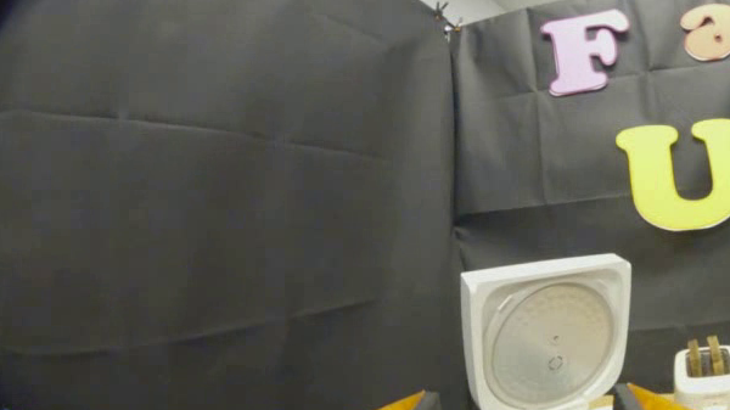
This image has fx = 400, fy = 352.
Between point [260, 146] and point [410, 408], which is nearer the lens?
Point [410, 408].
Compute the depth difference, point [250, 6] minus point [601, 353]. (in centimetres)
37.7 centimeters.
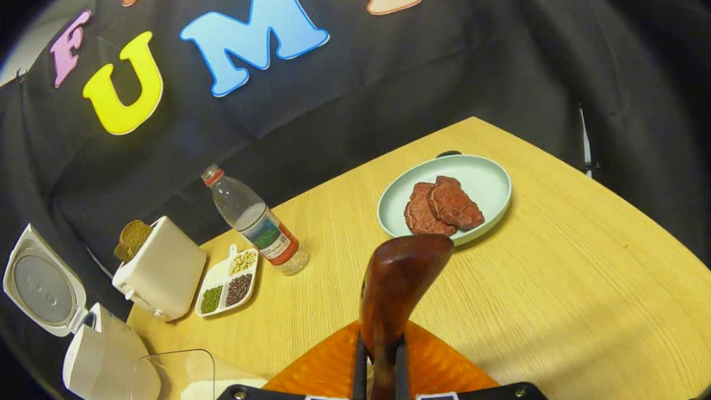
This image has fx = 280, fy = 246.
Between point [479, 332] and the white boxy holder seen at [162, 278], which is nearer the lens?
Point [479, 332].
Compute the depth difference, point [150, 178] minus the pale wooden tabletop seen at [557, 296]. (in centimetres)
50.8 centimeters.
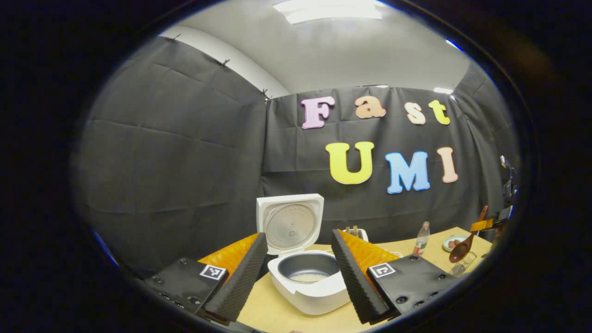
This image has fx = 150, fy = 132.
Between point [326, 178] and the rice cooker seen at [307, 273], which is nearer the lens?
The rice cooker seen at [307, 273].
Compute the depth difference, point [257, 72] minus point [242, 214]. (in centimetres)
126.6 centimeters.
